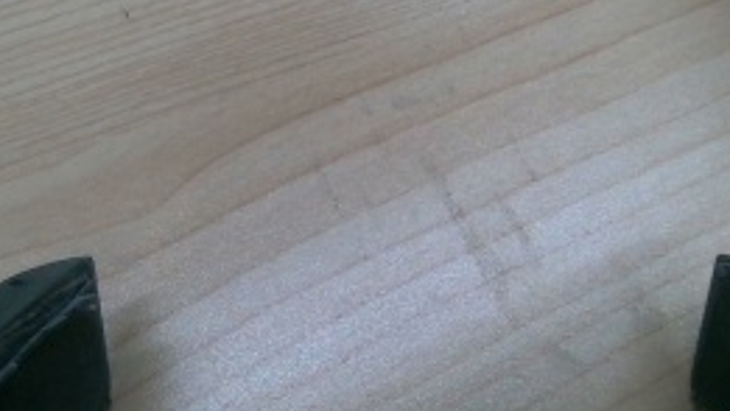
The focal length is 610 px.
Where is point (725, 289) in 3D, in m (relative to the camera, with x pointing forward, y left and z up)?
(0.081, -0.047, -0.011)

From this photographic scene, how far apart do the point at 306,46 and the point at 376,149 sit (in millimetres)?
28

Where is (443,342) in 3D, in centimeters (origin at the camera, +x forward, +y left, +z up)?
(10.0, -1.3, -2.3)

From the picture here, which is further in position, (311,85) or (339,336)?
(311,85)

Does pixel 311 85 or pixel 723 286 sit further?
pixel 311 85

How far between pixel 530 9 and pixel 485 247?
55 millimetres

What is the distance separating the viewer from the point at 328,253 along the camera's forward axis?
106 mm

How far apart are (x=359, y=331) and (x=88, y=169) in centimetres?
5.9

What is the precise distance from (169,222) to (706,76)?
10.8 centimetres

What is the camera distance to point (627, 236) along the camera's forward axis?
10.9 centimetres

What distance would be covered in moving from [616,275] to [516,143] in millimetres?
30

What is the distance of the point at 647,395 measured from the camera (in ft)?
0.320

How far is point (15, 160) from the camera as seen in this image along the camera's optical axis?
0.367 feet

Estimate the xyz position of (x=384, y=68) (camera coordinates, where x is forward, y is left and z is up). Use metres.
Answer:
(0.123, -0.004, 0.027)

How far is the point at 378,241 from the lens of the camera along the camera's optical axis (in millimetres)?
107

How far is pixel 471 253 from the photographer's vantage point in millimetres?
107

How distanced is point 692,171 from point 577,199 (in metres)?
0.023

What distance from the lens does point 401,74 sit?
0.402 feet

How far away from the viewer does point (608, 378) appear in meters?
0.099

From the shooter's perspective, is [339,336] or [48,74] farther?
[48,74]

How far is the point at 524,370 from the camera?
0.324 feet
